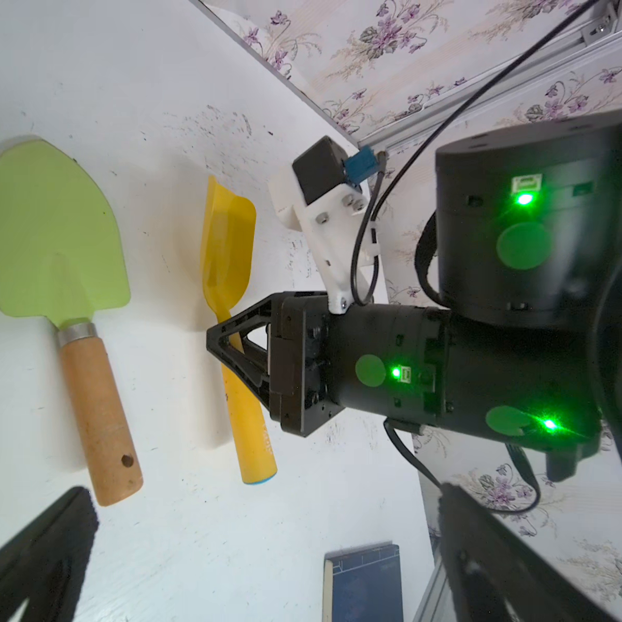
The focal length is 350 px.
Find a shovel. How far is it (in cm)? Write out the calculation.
Pixel: (48, 223)
Opposite edges: (32, 140), (102, 505)
Size in pixels = sqrt((102 - 32)**2 + (505 - 140)**2) = 372 px
Physical size ~ 19.2 cm
Depth = focal length * physical size / size in pixels = 350 * 19.2 / 372 = 18.1 cm
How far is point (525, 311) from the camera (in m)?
0.112
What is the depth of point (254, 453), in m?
0.240
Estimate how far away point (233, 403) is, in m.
0.245
